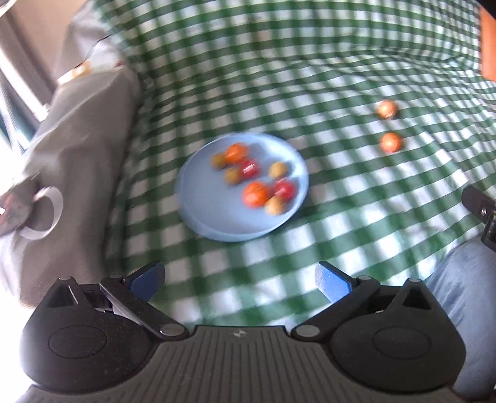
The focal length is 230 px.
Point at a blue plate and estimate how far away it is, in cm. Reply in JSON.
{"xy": [212, 207], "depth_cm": 34.9}
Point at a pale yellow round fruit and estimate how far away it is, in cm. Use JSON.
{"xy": [278, 170], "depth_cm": 35.4}
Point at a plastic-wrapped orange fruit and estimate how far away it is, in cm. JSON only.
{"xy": [391, 142], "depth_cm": 35.1}
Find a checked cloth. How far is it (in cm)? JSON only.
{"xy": [303, 73], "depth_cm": 50.5}
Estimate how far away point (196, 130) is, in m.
0.45
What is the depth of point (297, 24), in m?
0.47
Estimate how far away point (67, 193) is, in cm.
25.5
